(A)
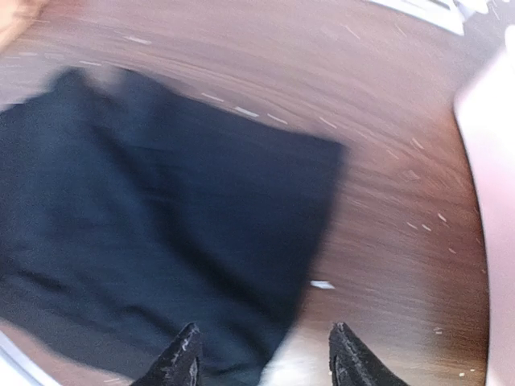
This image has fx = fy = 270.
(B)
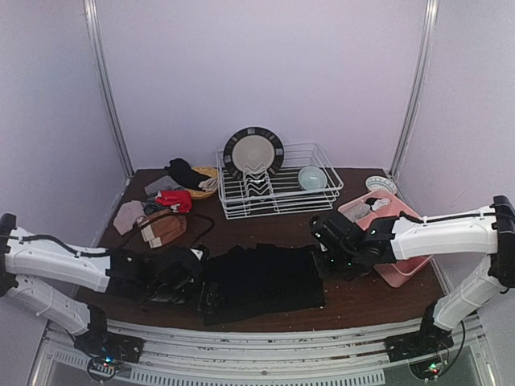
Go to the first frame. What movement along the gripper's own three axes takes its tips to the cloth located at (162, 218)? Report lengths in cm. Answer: 6.6 cm to the left; 0.4 cm up; 8.5 cm forward.
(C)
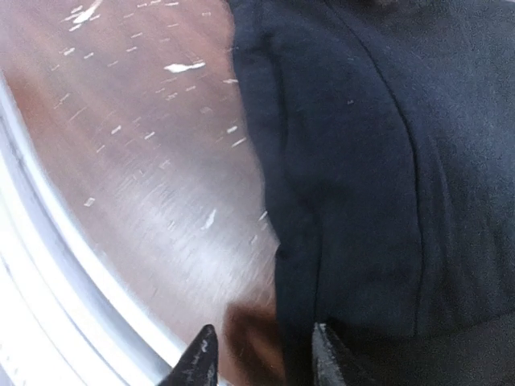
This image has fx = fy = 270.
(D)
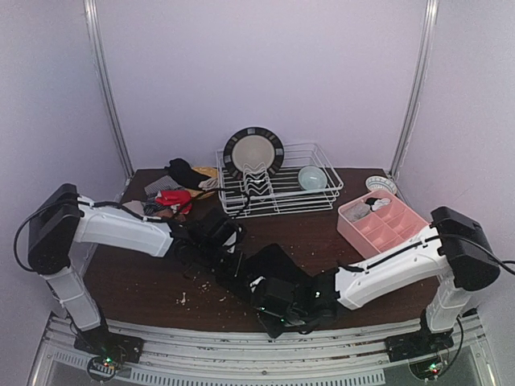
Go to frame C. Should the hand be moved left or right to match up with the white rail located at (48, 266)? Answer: Left.
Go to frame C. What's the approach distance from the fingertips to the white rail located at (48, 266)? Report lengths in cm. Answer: Approx. 2.8 cm.
